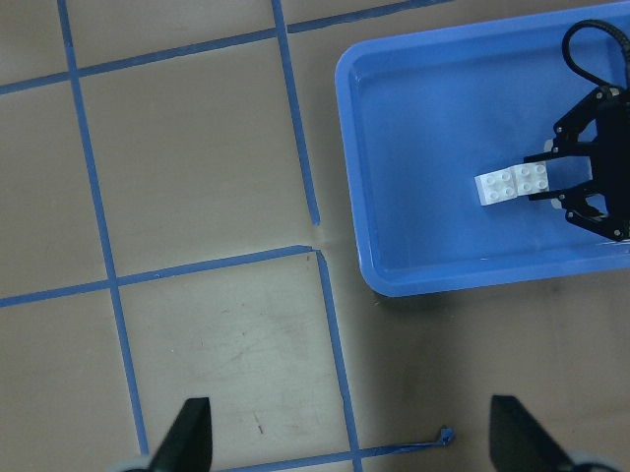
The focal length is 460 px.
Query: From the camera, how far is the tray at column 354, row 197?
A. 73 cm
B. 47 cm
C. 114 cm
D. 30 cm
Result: B. 47 cm
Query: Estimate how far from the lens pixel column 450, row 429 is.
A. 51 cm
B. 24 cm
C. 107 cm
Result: A. 51 cm
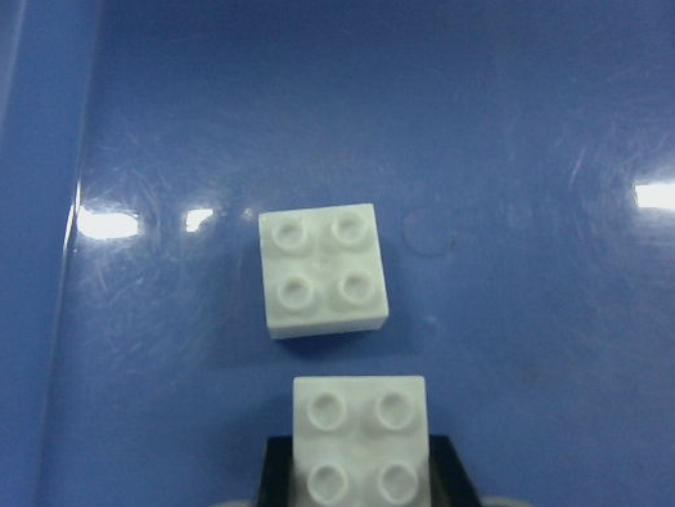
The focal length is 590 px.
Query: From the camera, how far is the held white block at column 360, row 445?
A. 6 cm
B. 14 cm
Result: B. 14 cm
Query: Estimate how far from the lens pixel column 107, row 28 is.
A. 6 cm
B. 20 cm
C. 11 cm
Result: B. 20 cm
